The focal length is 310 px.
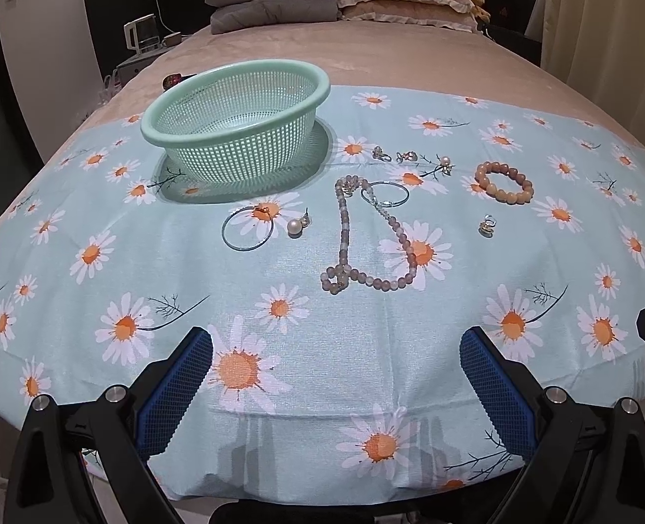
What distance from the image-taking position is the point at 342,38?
29.79 inches

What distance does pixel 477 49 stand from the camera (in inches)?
29.84

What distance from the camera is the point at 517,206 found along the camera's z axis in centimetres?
27.2

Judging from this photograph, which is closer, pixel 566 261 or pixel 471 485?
pixel 471 485

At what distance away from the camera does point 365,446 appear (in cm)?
16.6

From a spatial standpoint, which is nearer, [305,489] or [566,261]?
[305,489]

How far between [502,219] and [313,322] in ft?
0.67

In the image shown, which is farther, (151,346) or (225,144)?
(225,144)

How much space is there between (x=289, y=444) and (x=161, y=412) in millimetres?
121

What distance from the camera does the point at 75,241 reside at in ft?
0.84

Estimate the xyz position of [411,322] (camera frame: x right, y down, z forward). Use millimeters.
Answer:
(62, 43, 206)

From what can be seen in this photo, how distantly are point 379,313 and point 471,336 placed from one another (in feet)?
0.36

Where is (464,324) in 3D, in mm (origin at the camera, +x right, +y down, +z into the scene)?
(101, 46, 202)

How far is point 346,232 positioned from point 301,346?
10.1cm

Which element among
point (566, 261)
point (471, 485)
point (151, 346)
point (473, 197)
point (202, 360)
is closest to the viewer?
point (202, 360)

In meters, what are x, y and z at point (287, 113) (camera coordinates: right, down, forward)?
(-0.031, -0.125, 0.237)

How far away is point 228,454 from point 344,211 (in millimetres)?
213

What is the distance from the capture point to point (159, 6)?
1168 millimetres

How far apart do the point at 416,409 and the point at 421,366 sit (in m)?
0.03

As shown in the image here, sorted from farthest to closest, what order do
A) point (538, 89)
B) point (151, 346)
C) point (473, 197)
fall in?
point (538, 89) > point (473, 197) > point (151, 346)

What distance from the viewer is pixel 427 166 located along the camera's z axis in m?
0.31

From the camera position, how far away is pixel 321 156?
0.32m

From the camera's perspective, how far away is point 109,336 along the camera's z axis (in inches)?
7.85
